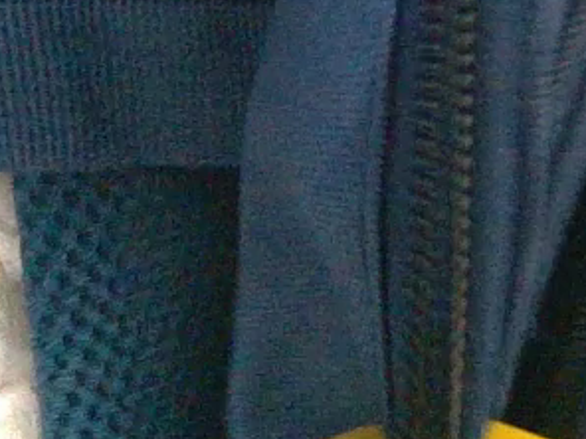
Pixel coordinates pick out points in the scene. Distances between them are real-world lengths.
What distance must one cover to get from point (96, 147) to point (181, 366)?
4.3 centimetres

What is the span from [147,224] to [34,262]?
1.8 cm

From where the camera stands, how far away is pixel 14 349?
14.4 centimetres

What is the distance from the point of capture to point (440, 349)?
0.071 meters

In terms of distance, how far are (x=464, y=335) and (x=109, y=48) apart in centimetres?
7.3

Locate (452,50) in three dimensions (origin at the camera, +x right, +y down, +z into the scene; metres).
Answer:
(0.015, -0.016, 0.072)

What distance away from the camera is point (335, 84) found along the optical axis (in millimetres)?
86

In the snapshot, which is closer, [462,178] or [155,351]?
[462,178]

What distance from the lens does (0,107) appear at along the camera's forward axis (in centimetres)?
11.8

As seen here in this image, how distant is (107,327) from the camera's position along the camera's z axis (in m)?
0.135

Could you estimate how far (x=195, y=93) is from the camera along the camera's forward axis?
122mm

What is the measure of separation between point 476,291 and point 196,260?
0.074m

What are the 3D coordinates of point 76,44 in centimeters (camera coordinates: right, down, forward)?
(-3.1, -2.5, 11.6)

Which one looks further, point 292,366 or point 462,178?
point 292,366

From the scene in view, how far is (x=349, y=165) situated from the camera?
3.41 inches

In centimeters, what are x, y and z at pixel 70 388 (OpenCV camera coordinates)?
(-3.6, 2.8, 13.7)

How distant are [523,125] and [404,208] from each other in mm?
14

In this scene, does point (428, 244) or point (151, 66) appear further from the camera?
point (151, 66)

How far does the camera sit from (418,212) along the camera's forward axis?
0.074 meters

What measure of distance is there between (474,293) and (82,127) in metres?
0.072

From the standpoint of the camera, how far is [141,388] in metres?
0.141
